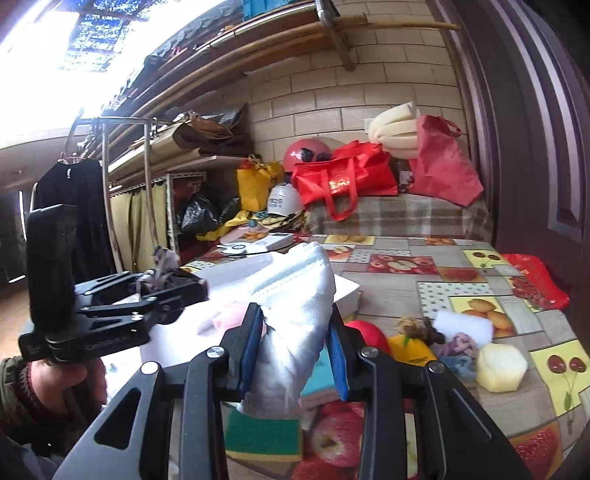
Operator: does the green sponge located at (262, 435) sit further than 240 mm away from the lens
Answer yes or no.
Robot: No.
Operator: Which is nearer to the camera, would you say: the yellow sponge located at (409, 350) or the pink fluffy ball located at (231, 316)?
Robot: The yellow sponge.
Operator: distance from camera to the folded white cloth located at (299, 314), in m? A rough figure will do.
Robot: 0.10 m.
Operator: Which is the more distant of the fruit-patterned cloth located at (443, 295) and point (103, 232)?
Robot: Point (103, 232).
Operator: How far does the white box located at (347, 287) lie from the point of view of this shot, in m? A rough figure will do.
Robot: 0.31 m.
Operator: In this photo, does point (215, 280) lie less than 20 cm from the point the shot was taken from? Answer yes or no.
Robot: No.
